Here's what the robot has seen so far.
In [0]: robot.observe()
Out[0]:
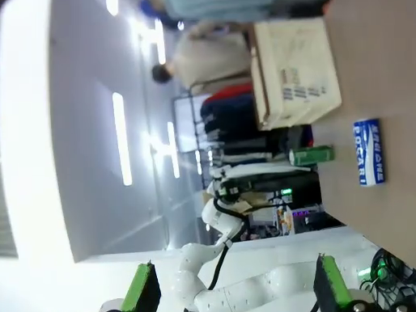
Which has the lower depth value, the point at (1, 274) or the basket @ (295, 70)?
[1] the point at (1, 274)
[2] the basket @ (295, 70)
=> 2
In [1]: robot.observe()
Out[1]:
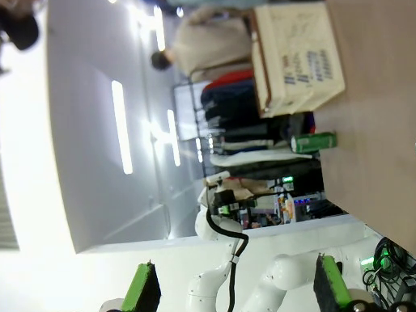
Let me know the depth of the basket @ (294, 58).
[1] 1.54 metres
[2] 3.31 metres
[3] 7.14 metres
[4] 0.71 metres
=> 4
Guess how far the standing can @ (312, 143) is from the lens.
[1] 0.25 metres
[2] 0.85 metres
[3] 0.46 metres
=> 2
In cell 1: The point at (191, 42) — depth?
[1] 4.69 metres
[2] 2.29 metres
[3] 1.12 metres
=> 2
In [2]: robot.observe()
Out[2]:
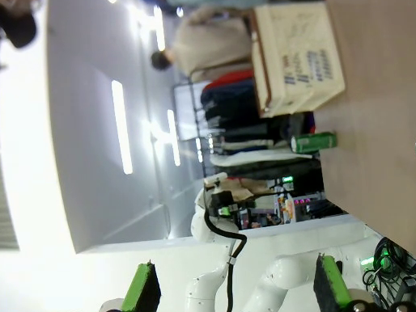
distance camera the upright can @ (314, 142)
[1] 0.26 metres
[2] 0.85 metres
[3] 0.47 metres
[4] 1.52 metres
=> 2
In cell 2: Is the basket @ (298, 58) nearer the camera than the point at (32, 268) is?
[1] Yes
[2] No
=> 1
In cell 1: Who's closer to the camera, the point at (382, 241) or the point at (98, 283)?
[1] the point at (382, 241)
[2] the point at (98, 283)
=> 1
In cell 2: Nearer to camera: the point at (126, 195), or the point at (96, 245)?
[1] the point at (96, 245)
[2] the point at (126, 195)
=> 1
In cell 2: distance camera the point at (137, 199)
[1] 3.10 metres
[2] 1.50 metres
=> 1
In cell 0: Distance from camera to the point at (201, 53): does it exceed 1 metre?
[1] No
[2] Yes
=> 2
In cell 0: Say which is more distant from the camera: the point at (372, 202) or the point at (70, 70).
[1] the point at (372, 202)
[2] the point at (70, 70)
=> 2
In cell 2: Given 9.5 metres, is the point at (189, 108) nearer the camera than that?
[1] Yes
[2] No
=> 1
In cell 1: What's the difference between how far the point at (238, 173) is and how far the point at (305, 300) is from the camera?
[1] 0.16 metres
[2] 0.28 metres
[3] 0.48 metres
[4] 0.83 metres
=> 3
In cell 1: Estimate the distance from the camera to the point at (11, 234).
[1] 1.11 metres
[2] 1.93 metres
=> 2
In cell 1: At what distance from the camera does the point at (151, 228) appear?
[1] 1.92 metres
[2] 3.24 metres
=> 2
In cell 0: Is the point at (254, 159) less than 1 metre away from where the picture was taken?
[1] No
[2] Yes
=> 1
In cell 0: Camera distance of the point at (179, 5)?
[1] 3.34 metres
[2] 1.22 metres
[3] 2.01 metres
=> 3
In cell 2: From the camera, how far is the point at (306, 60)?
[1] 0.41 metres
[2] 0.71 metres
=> 2
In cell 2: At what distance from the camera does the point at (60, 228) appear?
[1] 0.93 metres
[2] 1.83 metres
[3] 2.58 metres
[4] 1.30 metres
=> 2
